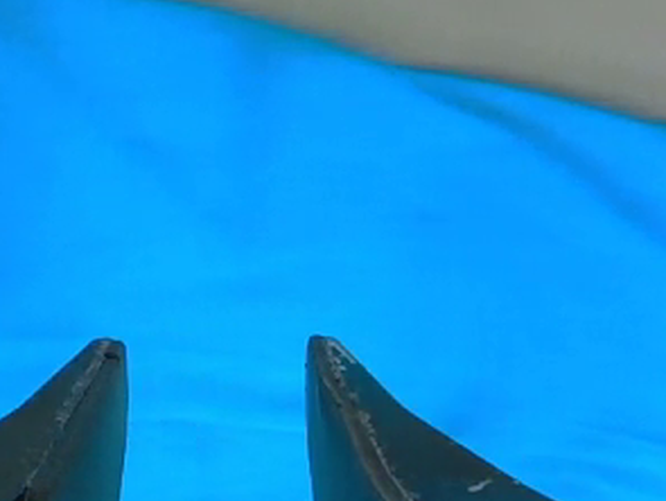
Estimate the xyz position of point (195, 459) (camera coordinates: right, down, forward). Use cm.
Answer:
(-4.2, 6.3, 26.1)

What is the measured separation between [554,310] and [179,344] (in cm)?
11.5

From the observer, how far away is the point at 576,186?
0.27 metres

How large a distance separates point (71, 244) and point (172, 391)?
0.05 metres

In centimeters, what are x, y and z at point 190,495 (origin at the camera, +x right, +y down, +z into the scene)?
(-4.4, 7.5, 26.5)

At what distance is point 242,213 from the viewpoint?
9.46 inches

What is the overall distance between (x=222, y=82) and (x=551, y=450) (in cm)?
16.1

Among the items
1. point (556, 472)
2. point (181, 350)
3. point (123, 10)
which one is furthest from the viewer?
point (556, 472)

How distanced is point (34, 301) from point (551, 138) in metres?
0.15

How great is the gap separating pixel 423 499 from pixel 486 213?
0.19 metres

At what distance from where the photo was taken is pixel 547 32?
0.859ft

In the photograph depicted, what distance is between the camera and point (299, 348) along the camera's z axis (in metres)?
0.26

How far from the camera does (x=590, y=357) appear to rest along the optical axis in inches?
11.38

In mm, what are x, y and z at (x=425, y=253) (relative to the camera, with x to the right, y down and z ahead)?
(26, 1, 261)

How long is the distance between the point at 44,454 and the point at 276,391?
0.17m

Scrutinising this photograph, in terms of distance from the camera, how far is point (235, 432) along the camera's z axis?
0.26 m

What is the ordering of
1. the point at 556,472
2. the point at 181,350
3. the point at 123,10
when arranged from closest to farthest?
the point at 123,10 → the point at 181,350 → the point at 556,472

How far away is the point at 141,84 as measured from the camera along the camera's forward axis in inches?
8.71

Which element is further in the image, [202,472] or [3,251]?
[202,472]

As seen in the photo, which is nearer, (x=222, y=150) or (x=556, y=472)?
(x=222, y=150)

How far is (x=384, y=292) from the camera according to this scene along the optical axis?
261 millimetres

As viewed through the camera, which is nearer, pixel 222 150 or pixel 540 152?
pixel 222 150

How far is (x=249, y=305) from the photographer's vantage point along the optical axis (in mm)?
249
